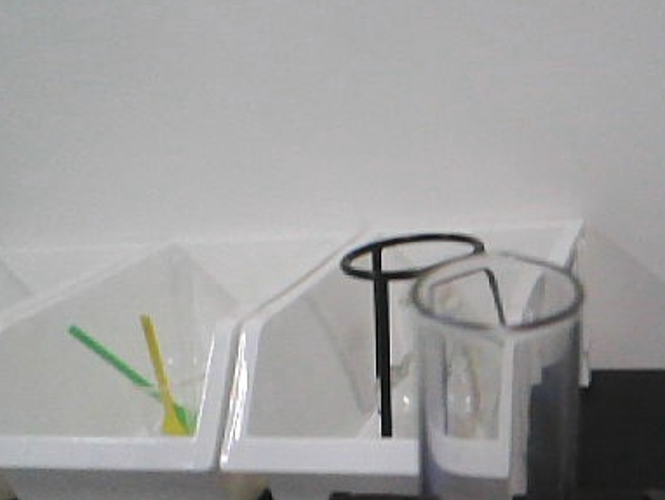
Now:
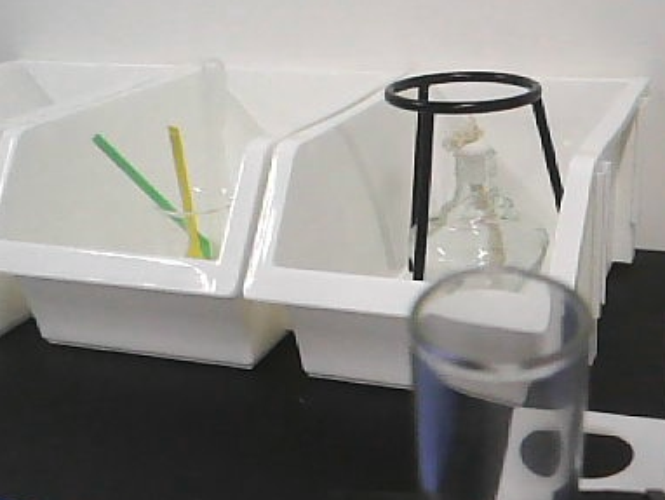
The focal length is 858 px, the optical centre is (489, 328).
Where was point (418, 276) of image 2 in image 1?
[386, 429]
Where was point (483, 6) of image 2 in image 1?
[426, 167]
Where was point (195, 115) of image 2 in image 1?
[166, 289]
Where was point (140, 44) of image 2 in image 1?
[109, 227]
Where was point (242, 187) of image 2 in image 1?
[214, 364]
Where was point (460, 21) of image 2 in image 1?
[407, 182]
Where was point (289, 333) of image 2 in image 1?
[267, 492]
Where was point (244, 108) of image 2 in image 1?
[212, 277]
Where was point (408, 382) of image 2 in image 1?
out of view
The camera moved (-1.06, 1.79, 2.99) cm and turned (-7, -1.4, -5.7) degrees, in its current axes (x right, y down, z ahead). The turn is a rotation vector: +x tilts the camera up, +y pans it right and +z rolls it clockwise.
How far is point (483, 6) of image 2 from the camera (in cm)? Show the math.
In image 1: (426, 167)
Lens distortion: small
Corrected for the turn = (426, 167) rotated by (7, 1.4, 5.7) degrees = (467, 51)
Shift in y = 51 − 6 = 45 px
Pixels from centre = 51 − 328 = -277 px
Depth = (focal length × move down − pixels from centre × move ahead) / shift = (858 × 1.79 − (-277) × 2.99) / 45 = (1535.82 − (-828.23)) / 45 = 2364.05 / 45 = 52.5 cm
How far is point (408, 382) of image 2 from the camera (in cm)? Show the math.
In image 1: out of view, so can't triangulate
Depth by eye ≈ 41.7 cm
